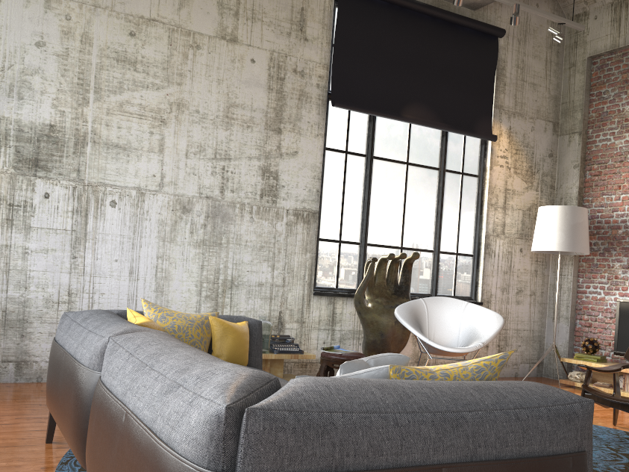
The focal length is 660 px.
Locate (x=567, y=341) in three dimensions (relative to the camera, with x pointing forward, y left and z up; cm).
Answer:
(889, -337, -141)

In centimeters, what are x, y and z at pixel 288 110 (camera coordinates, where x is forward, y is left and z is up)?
(724, 29, 135)

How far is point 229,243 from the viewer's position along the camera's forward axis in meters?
6.86

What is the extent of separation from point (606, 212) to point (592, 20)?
2.60 m

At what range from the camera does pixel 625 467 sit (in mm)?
4481

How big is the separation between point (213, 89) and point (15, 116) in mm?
1938

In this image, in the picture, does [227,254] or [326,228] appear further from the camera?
[326,228]

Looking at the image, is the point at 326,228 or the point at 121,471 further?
the point at 326,228

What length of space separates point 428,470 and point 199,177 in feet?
17.5

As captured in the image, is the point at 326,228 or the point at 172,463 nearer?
the point at 172,463

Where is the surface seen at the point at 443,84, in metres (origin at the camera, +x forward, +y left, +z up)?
(8.32, -1.59, 1.87)

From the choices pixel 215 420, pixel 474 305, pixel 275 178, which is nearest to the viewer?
pixel 215 420

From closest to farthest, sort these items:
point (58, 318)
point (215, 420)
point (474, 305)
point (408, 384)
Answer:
point (215, 420) < point (408, 384) < point (58, 318) < point (474, 305)

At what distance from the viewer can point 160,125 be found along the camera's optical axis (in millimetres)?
6510

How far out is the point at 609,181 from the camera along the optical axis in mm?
8723

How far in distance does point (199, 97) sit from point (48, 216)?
192 cm

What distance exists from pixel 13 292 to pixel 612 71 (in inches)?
304

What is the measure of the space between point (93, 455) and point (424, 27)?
6990mm

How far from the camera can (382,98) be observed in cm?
785

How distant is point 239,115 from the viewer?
22.8ft

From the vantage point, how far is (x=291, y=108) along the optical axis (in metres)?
7.26

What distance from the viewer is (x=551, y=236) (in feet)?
27.1

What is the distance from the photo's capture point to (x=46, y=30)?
600 cm
